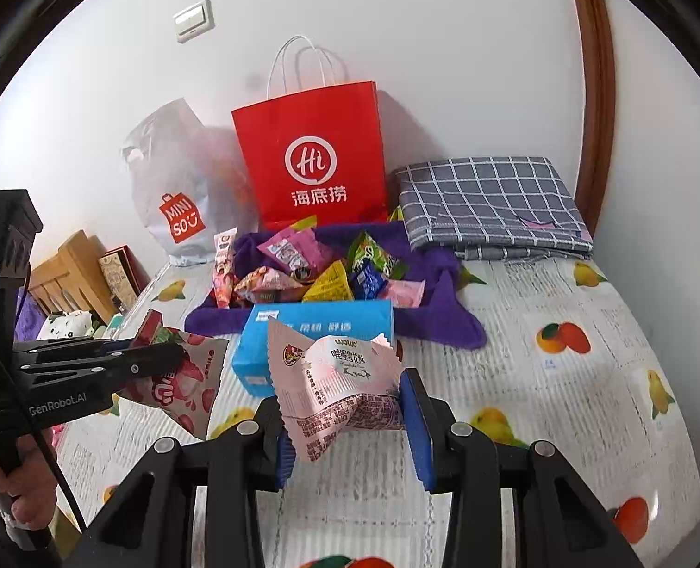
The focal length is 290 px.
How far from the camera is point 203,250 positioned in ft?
1.703

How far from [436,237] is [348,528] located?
1.180 ft

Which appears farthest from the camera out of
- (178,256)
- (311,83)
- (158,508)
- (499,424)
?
(178,256)

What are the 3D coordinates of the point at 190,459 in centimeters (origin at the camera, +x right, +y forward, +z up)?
(-4.7, 6.2, -5.0)

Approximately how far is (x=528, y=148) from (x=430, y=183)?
0.243 m

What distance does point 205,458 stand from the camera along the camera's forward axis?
64mm

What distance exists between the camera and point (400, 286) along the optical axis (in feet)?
1.125

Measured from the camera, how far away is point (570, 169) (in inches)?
18.19

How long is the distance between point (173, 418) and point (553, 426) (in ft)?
1.032

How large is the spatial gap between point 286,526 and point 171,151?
531 mm

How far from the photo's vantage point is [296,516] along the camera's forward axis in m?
0.175

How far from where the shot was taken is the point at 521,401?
226 mm

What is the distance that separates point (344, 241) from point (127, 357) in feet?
1.315

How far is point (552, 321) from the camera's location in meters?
0.296

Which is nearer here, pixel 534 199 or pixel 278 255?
pixel 278 255

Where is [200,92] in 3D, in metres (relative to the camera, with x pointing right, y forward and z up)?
(-0.309, 0.433, 0.404)

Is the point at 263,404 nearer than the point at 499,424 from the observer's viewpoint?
Yes

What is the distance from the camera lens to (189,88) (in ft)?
1.392

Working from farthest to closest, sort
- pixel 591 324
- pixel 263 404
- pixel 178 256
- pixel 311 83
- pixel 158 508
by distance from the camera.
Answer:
pixel 178 256 > pixel 311 83 > pixel 591 324 > pixel 263 404 > pixel 158 508

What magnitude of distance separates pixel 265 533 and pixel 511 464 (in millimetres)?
221

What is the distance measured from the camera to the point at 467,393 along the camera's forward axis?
248 mm

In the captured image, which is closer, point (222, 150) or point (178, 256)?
point (222, 150)

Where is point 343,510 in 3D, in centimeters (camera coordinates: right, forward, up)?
(-0.6, 17.7, -18.2)
